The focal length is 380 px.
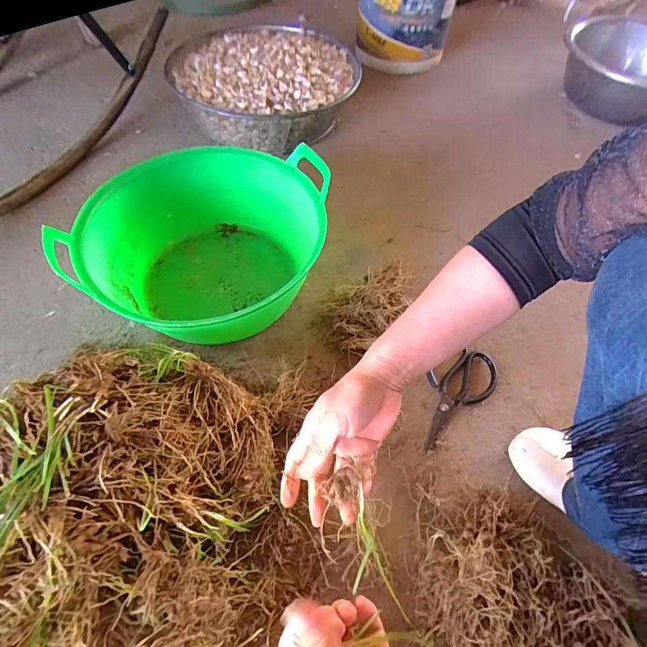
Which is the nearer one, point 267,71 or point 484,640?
point 484,640

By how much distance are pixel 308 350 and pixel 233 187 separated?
13.41 inches

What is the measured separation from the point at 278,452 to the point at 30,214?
0.691 m

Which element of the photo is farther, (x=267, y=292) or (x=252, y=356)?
(x=267, y=292)

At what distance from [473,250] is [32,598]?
490 mm

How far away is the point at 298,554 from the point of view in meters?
0.443

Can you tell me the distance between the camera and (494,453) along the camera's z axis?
514 mm

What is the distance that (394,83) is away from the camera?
1111 millimetres

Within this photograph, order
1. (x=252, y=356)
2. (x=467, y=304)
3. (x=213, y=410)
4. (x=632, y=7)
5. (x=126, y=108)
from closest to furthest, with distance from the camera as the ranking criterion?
(x=467, y=304)
(x=213, y=410)
(x=252, y=356)
(x=126, y=108)
(x=632, y=7)

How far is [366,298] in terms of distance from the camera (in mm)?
620

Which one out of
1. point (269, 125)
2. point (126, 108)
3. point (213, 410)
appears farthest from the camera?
point (126, 108)

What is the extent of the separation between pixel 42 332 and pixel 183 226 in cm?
29.7

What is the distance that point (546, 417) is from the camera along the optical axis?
0.543 m

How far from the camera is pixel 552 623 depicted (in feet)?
1.239

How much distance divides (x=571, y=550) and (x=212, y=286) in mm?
637

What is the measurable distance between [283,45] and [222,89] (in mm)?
230

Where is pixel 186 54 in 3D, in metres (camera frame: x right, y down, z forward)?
(-0.332, -0.652, 0.909)

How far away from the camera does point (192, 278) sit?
0.679m

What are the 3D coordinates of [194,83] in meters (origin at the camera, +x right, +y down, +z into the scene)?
(-0.290, -0.543, 0.848)

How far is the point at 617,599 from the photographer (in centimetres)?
40.6

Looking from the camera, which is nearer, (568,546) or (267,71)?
(568,546)

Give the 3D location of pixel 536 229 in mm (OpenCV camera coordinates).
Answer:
(185, -82, 327)

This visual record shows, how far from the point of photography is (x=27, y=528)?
0.992ft
